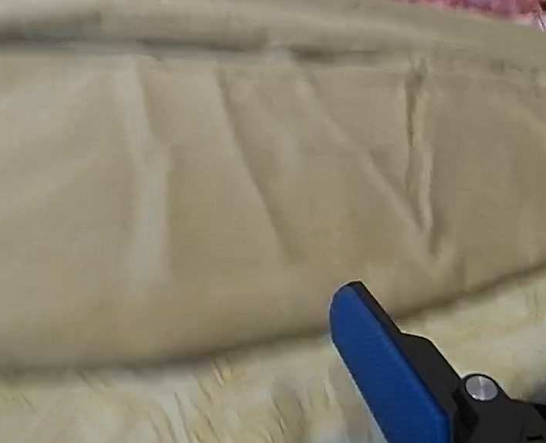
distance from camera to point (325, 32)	12.5 inches
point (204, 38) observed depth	11.2 inches
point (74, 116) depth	8.2 inches
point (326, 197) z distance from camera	7.8 inches
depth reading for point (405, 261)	7.0 inches
